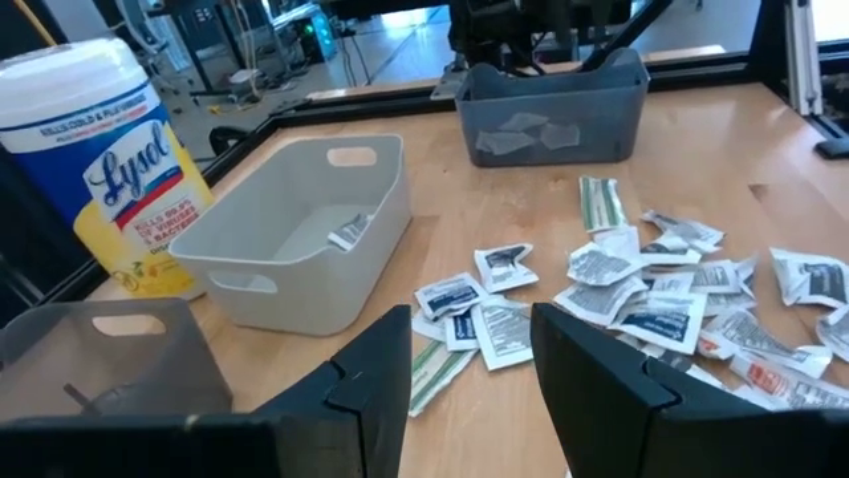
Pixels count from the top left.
Horizontally, the white packet located at 506,274 falls on this side of the gripper in the photo: right
Increasing the gripper's distance from the green-striped packet located at 602,211 requires a lateral move to the left.
